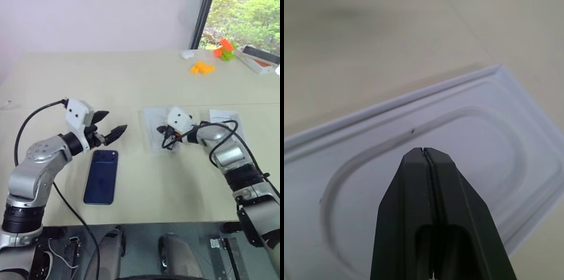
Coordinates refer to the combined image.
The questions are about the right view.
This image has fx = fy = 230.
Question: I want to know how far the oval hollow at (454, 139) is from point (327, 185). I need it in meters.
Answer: 0.078

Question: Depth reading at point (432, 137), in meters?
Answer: 0.136

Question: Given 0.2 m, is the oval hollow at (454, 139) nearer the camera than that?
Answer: Yes.

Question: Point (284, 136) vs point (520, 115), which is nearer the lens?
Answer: point (284, 136)

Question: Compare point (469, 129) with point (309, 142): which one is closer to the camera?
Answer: point (309, 142)

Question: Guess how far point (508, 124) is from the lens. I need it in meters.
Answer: 0.162

